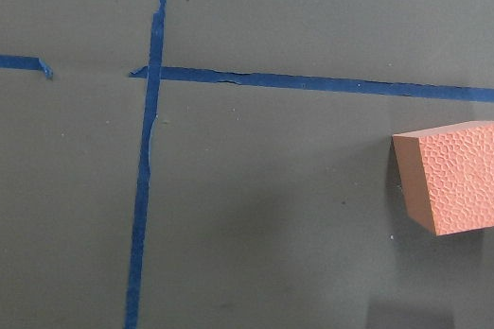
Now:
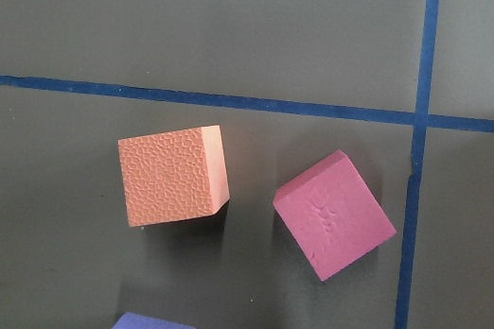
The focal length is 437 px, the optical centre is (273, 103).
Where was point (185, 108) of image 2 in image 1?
[433, 103]
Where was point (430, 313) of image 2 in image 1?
out of view
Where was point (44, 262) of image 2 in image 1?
[279, 280]
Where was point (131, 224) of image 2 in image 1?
[438, 232]
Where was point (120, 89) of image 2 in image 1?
[359, 84]
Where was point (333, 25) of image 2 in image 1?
out of view
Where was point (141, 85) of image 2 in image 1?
[383, 79]
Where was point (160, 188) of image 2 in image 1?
[470, 191]
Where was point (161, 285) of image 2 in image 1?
[416, 300]
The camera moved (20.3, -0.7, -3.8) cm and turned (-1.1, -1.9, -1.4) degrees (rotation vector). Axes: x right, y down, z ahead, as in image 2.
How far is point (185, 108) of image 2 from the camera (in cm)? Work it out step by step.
Same point in image 1: (433, 103)
Lens distortion: small
Without the rotation = (433, 103) rotated by (1.1, 1.9, 1.4) degrees = (450, 99)
Parallax in x = 450 - 185 = 265 px
Pixels from centre = 450 - 273 = 177 px
Depth = (focal length * move right - pixels from centre * move ahead) / parallax = (437 * 20.3 - 177 * (-3.8)) / 265 = (8871.1 - (-672.6)) / 265 = 9543.7 / 265 = 36.0 cm
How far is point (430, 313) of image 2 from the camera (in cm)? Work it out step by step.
Same point in image 1: out of view, so can't triangulate
Depth by eye: about 34.3 cm
